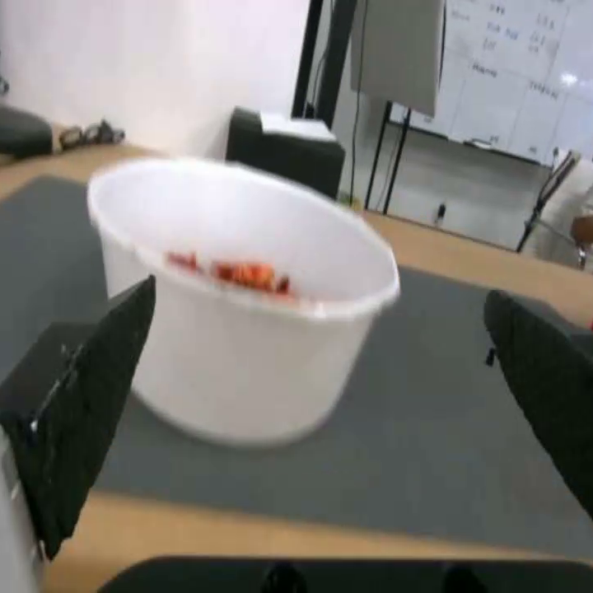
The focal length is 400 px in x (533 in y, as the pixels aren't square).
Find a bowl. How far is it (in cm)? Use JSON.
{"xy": [244, 301], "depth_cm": 20.8}
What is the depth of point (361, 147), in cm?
278.2
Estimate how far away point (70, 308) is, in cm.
32.9
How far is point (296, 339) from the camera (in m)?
0.228
